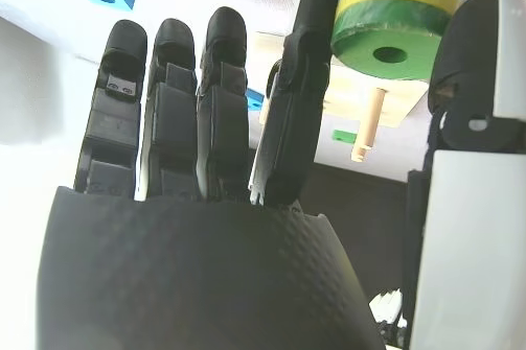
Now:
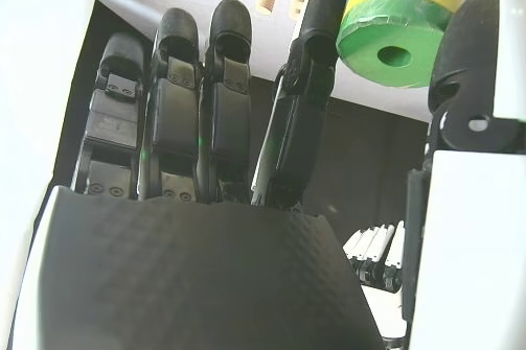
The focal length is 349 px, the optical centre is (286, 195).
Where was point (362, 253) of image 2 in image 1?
[379, 314]
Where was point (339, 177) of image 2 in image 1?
[369, 245]
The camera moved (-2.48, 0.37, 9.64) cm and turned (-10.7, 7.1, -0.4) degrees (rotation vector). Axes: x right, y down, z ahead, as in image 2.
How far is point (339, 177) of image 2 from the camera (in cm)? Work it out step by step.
Same point in image 1: (369, 245)
Lens distortion: small
Corrected for the turn = (369, 245) rotated by (10.7, -7.1, 0.4) degrees = (324, 179)
Parallax in x = 324 − 339 = -15 px
Pixels from centre = 324 − 286 = 38 px
Depth = (focal length × move right − pixels from centre × move ahead) / parallax = (349 × (-2.48) − 38 × 9.64) / (-15) = (-865.52 − 366.32) / (-15) = -1231.84 / (-15) = 82.1 cm
